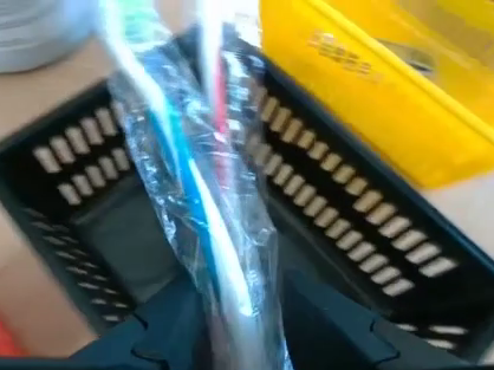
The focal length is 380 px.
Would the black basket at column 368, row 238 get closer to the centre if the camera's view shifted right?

yes

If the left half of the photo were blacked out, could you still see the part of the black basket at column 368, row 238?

yes

